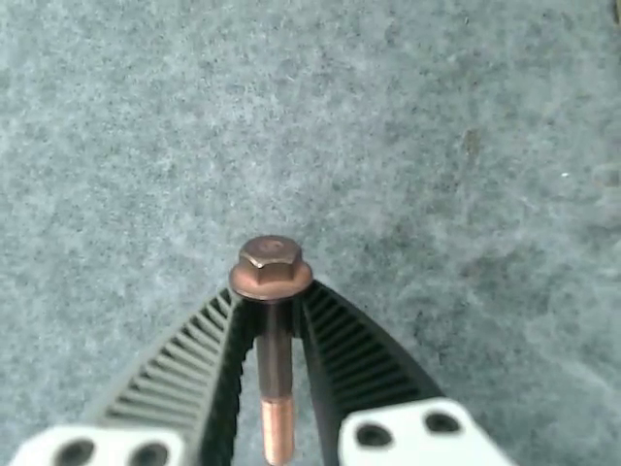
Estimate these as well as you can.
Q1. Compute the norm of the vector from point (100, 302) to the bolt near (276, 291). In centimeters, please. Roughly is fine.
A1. 9

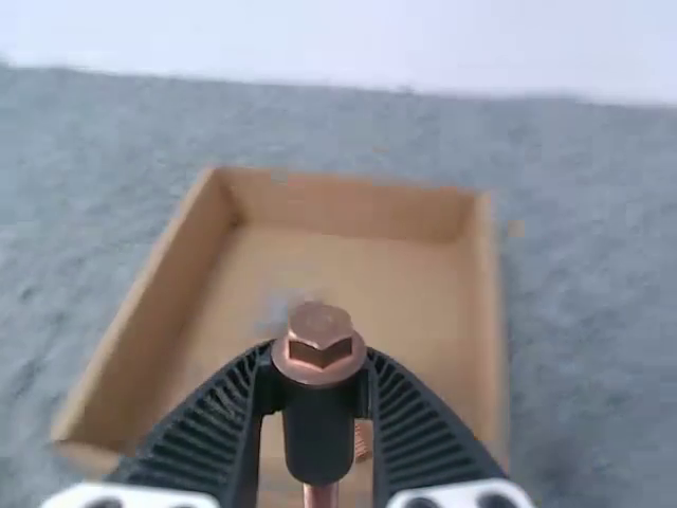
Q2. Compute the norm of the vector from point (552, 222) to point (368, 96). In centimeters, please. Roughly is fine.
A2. 16

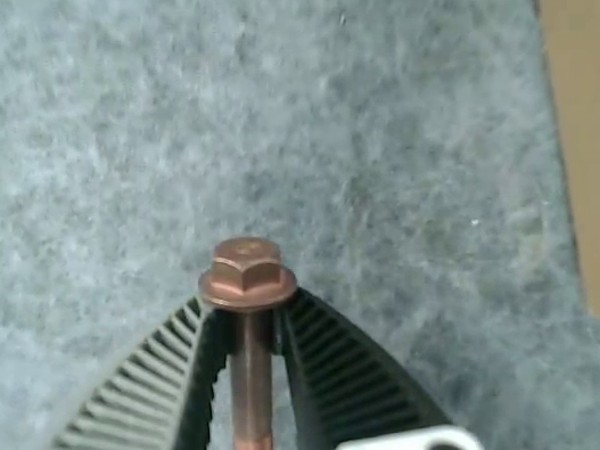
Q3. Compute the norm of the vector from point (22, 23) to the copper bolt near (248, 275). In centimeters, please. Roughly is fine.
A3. 9

